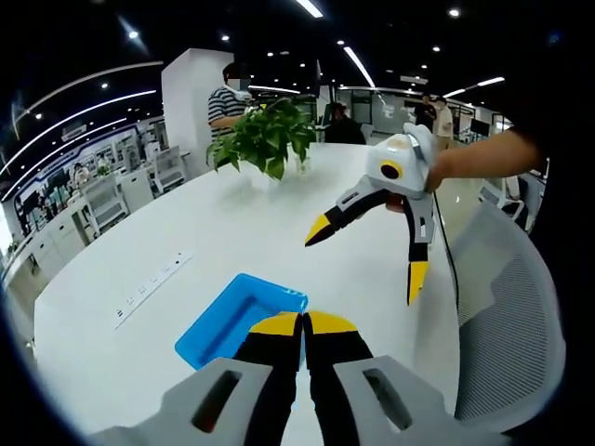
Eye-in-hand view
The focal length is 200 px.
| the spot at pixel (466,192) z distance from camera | 2617 mm. |
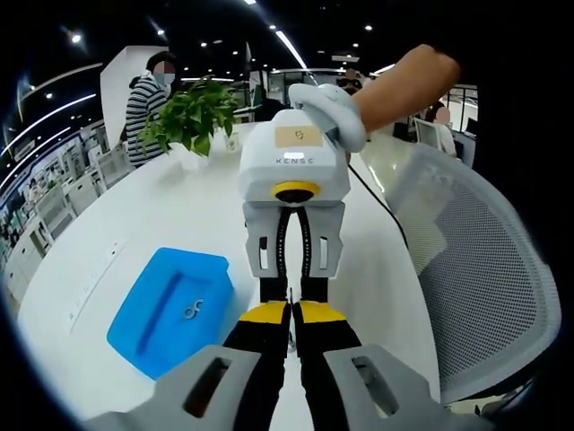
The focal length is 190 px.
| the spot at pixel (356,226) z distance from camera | 332 mm. |
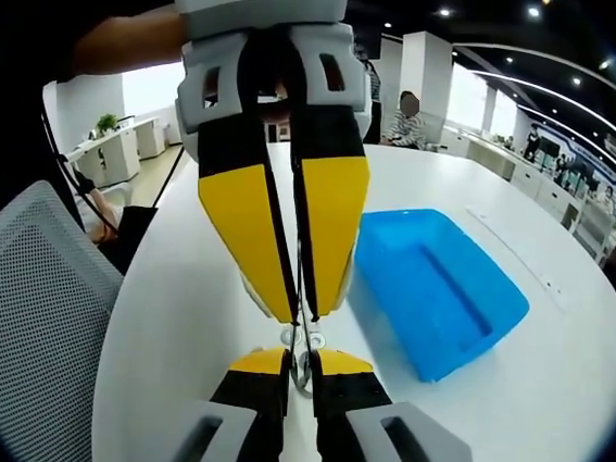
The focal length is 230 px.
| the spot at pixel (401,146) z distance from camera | 2094 mm. |
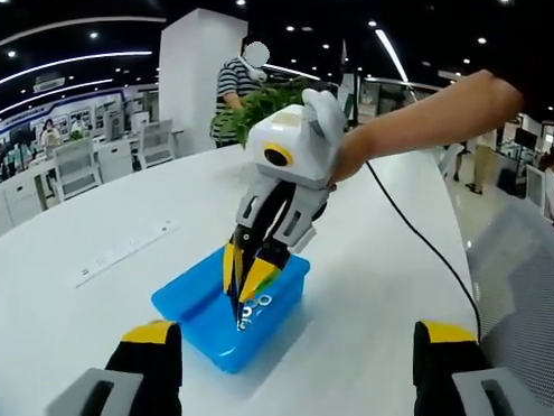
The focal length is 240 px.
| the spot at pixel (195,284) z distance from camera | 281 mm. |
